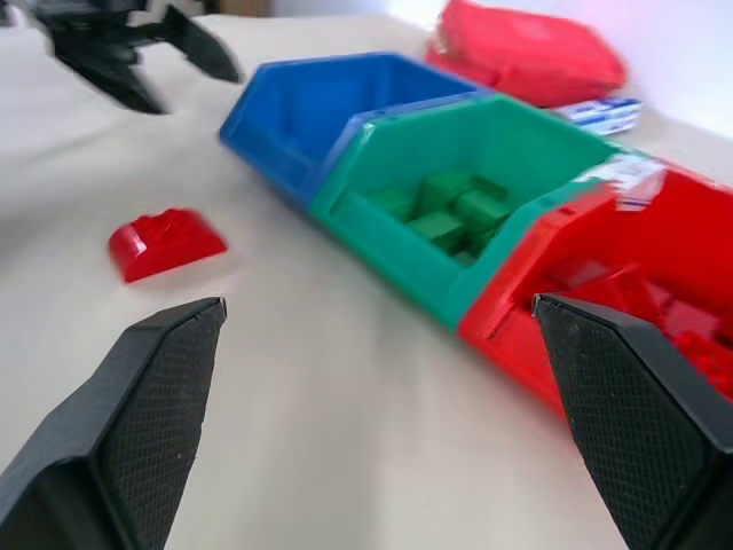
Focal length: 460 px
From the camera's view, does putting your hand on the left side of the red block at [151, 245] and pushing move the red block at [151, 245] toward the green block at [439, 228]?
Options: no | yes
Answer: yes
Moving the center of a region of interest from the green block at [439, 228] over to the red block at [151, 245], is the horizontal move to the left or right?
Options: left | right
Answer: left
